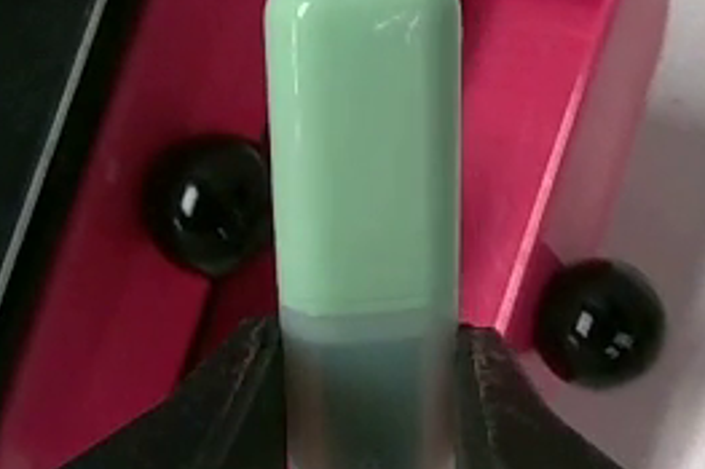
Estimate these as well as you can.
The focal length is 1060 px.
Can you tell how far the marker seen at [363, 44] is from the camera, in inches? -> Its depth is about 4.8 inches.
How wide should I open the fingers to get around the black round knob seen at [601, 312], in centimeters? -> Looks like 2.8 centimeters.
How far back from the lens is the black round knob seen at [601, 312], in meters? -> Approximately 0.233 meters.
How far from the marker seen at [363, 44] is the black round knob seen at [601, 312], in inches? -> Estimated: 5.0 inches.
